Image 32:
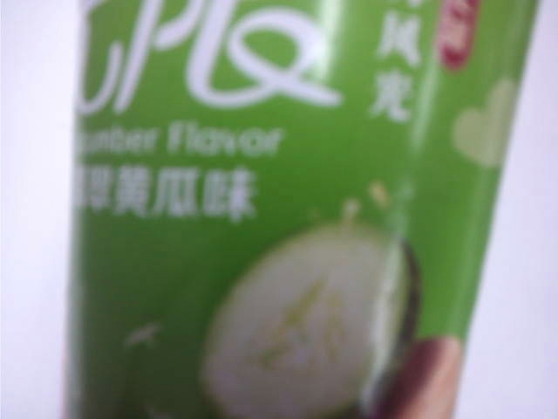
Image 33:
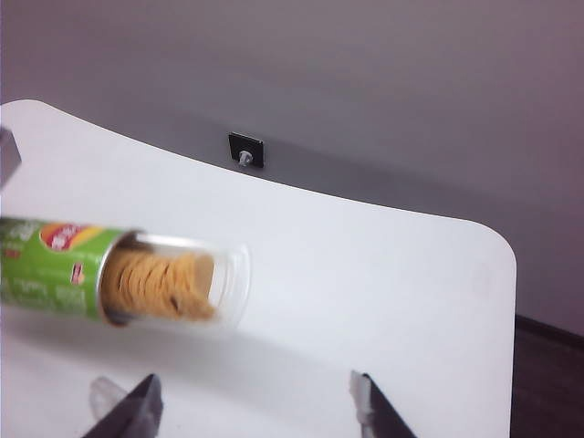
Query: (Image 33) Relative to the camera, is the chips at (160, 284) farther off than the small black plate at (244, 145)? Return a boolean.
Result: False
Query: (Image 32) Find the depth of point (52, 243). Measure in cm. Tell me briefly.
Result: Roughly 18.5cm.
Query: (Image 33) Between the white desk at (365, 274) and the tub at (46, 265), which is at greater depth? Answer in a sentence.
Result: The white desk, it's more distant.
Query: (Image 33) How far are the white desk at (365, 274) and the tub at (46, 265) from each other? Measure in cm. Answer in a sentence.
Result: I get 30.7cm.
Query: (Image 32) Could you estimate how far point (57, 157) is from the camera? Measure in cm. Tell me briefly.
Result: Roughly 18.6cm from the viewpoint.
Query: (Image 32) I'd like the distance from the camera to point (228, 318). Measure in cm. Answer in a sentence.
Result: That's 3.9cm.
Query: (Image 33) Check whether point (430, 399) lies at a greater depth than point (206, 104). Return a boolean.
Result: False
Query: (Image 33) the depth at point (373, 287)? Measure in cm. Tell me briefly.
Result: About 44.9cm.
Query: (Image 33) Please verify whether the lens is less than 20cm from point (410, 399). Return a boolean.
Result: False
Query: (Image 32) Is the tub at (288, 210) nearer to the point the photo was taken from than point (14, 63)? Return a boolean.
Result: True
